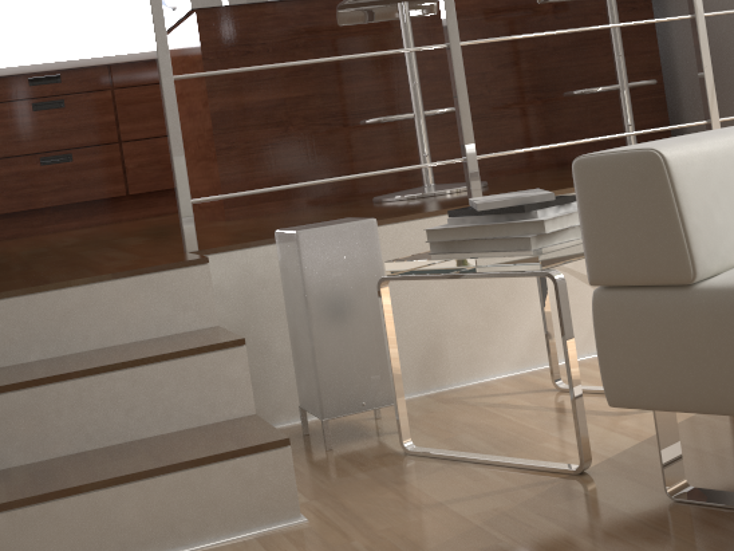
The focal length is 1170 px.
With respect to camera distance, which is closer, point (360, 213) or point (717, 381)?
point (717, 381)

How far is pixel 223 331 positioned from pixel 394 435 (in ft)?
1.53

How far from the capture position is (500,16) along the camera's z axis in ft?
14.5

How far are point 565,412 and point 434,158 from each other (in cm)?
189

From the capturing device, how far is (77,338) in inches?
97.2

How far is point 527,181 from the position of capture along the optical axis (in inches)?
149

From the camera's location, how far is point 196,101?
426 cm

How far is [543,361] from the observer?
3106 mm

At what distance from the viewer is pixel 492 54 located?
441 centimetres

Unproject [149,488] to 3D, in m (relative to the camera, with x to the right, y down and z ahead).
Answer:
(-0.37, 0.36, 2.03)

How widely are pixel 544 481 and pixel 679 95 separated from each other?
2.94 m

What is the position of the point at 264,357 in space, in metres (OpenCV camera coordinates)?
(-0.25, 0.19, 2.86)

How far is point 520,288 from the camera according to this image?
3.08 m

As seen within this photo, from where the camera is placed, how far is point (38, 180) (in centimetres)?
552

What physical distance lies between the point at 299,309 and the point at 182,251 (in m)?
0.40

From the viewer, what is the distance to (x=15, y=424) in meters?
2.20

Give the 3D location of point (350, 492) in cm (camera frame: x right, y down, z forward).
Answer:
(-3, 40, 226)

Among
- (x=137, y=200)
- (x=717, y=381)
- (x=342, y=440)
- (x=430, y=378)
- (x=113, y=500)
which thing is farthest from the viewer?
(x=137, y=200)

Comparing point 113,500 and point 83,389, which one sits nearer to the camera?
point 113,500

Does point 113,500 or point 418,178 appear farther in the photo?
point 418,178

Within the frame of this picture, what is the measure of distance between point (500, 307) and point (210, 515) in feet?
3.96

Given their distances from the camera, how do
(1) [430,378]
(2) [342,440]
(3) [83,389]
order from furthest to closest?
(1) [430,378]
(2) [342,440]
(3) [83,389]

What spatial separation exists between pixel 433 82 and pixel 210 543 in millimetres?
2602
